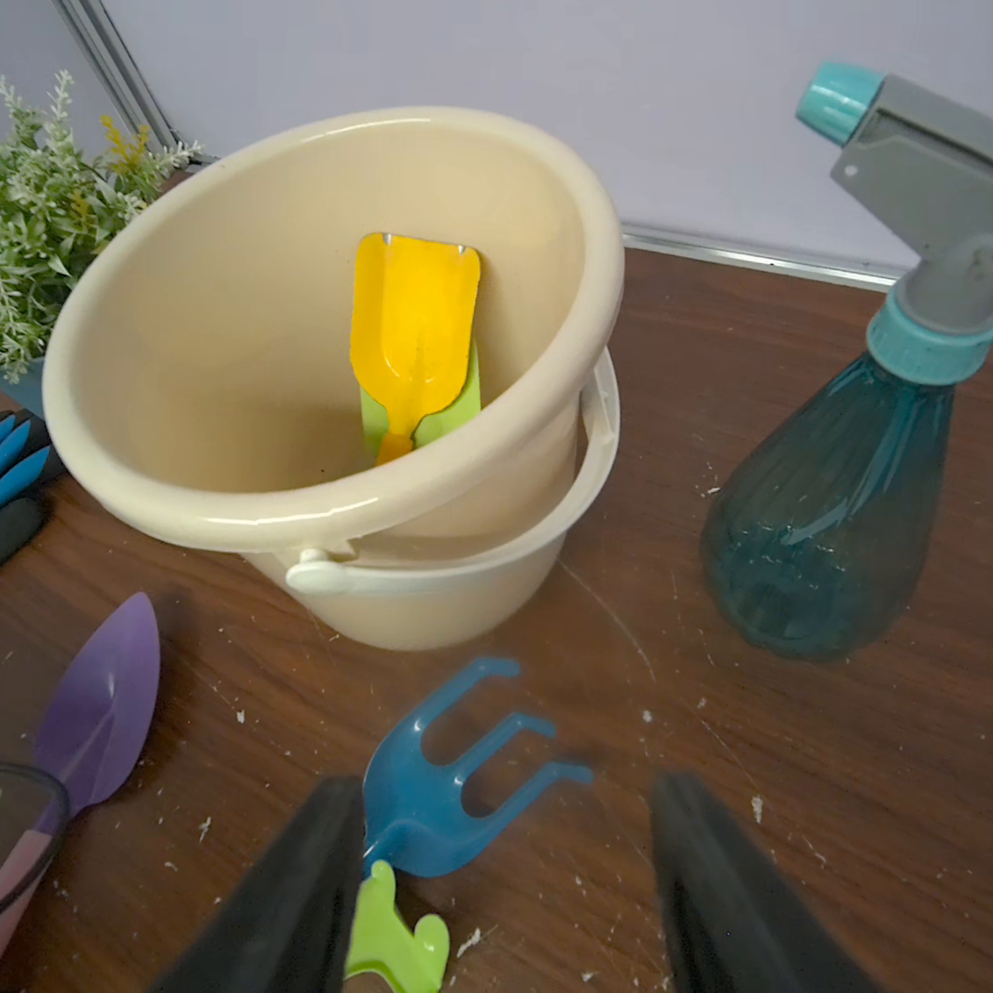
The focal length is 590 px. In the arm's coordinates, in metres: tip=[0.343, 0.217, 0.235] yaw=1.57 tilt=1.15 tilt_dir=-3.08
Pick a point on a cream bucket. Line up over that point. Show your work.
Cream bucket: at (198, 376)
Going straight down, the gripper lands at: (546, 921)
Offset right in the image ≈ -0.155 m
Offset up in the image ≈ 0.197 m
Image right, in the arm's axes = (cos(yaw), sin(yaw)) = (cos(1.57), sin(1.57)) = (0.001, 1.000)
Image up, in the arm's axes = (-sin(yaw), cos(yaw)) = (-1.000, 0.001)
Move = offset right × image right + offset up × image up = -0.155 × (0.001, 1.000) + 0.197 × (-1.000, 0.001) = (-0.197, -0.155) m
Target = tip + move = (0.343, 0.217) + (-0.197, -0.155) = (0.146, 0.062) m
Length of the move = √((-0.197)² + (-0.155)²) = 0.251 m
Already lined up (within 0.02 m)? 0.251 ≥ 0.02, so no
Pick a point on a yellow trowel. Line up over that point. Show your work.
Yellow trowel: at (414, 278)
Going straight down, the gripper lands at: (546, 921)
Offset right in the image ≈ -0.048 m
Offset up in the image ≈ 0.251 m
Image right, in the arm's axes = (cos(yaw), sin(yaw)) = (cos(1.57), sin(1.57)) = (0.001, 1.000)
Image up, in the arm's axes = (-sin(yaw), cos(yaw)) = (-1.000, 0.001)
Move = offset right × image right + offset up × image up = -0.048 × (0.001, 1.000) + 0.251 × (-1.000, 0.001) = (-0.251, -0.048) m
Target = tip + move = (0.343, 0.217) + (-0.251, -0.048) = (0.092, 0.169) m
Length of the move = √((-0.251)² + (-0.048)²) = 0.256 m
Already lined up (within 0.02 m)? 0.256 ≥ 0.02, so no
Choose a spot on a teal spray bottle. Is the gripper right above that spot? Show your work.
Teal spray bottle: at (817, 526)
Going straight down, the gripper lands at: (546, 921)
Offset right in the image ≈ 0.116 m
Offset up in the image ≈ 0.109 m
Image right, in the arm's axes = (cos(yaw), sin(yaw)) = (cos(1.57), sin(1.57)) = (0.001, 1.000)
Image up, in the arm's axes = (-sin(yaw), cos(yaw)) = (-1.000, 0.001)
Move = offset right × image right + offset up × image up = 0.116 × (0.001, 1.000) + 0.109 × (-1.000, 0.001) = (-0.109, 0.116) m
Target = tip + move = (0.343, 0.217) + (-0.109, 0.116) = (0.234, 0.333) m
Length of the move = √((-0.109)² + 0.116²) = 0.159 m
Lined up (within 0.02 m)? 0.159 ≥ 0.02, so no
